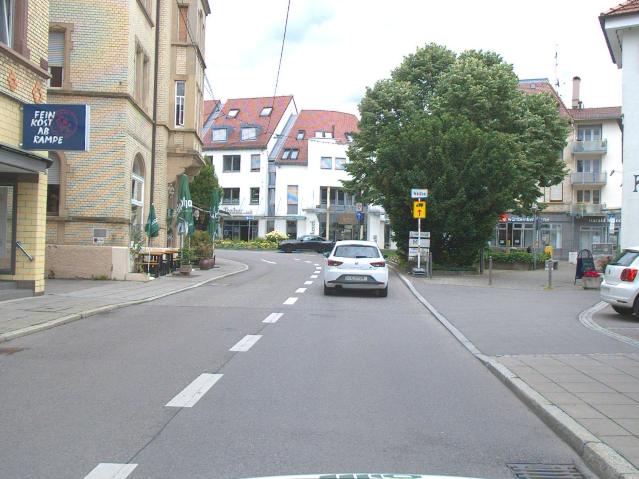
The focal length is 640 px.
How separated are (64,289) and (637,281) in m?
13.7

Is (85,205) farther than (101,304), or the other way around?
(85,205)

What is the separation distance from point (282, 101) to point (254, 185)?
10804mm

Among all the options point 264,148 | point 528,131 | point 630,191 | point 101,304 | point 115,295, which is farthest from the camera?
point 264,148

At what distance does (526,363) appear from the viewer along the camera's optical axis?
317 inches

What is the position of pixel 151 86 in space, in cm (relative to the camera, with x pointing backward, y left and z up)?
(-2417, 625, 545)

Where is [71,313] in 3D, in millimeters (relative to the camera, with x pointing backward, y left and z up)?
(-11686, 4435, -1273)

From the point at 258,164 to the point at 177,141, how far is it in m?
39.9

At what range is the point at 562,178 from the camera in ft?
149

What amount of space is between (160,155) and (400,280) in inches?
406

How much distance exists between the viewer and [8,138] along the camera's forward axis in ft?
42.3

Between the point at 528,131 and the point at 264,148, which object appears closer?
the point at 528,131

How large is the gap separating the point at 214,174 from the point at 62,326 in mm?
52722

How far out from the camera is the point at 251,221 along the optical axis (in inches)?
2241

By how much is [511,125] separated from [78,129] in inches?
1253

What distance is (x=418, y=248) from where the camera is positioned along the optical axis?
2598 cm

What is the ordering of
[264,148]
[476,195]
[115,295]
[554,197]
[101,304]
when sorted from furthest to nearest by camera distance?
[264,148], [554,197], [476,195], [115,295], [101,304]

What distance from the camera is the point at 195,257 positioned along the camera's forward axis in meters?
28.6

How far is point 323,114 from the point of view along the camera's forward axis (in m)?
70.4

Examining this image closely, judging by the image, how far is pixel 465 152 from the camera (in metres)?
27.3

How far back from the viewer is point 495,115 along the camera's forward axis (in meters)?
39.0

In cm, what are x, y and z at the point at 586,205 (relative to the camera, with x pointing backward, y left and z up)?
(-5395, -2263, 273)

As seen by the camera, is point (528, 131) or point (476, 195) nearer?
point (476, 195)
